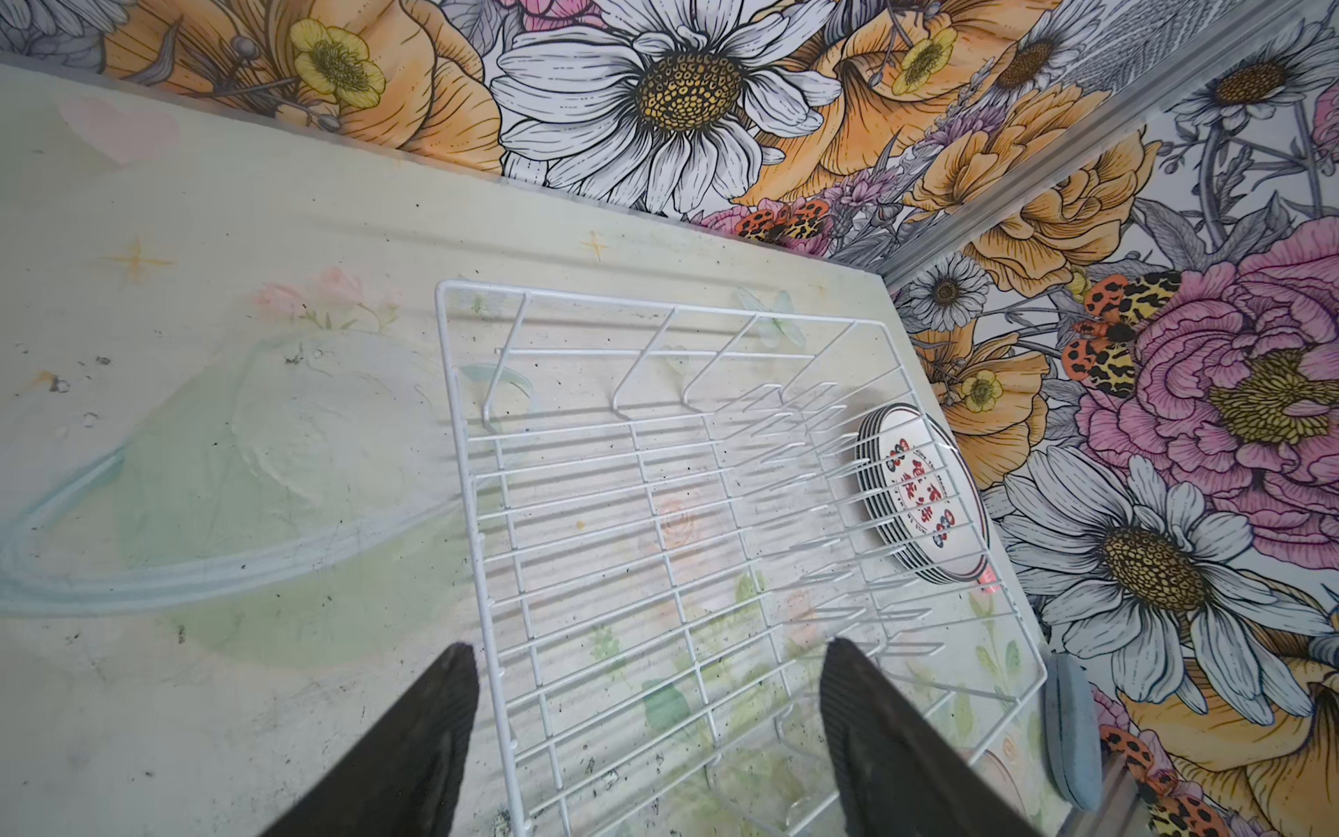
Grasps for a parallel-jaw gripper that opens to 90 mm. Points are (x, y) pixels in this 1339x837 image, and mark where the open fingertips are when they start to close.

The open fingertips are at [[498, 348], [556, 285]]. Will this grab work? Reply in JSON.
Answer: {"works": true}

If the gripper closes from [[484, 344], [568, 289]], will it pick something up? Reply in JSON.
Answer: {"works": true}

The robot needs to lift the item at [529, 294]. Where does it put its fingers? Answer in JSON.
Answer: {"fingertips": [[487, 299], [544, 342]]}

